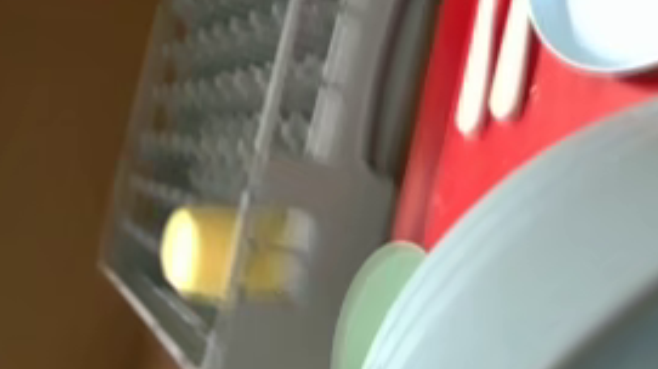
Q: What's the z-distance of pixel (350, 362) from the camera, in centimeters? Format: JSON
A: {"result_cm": 46.6}
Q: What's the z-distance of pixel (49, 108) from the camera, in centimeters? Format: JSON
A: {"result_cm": 104.4}
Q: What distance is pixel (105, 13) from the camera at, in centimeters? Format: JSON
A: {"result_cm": 106.6}
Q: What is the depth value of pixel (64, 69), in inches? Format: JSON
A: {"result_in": 41.3}
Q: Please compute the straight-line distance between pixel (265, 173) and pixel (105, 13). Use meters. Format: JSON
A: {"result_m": 0.648}
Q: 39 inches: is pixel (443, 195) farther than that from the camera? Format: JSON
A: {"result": false}
